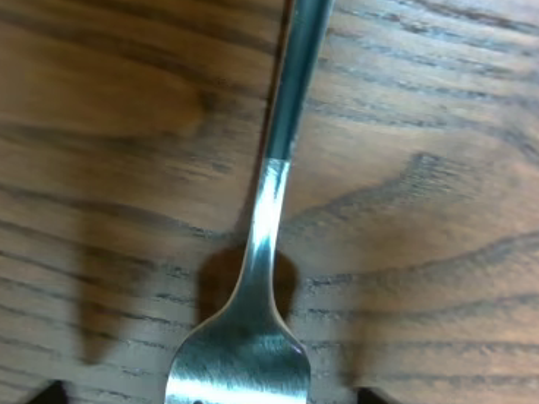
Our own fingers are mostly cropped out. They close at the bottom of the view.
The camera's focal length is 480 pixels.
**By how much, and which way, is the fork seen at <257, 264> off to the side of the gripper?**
Right by 8 mm.

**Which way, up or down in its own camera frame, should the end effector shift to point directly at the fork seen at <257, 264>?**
Up.

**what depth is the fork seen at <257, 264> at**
Around 84 mm.

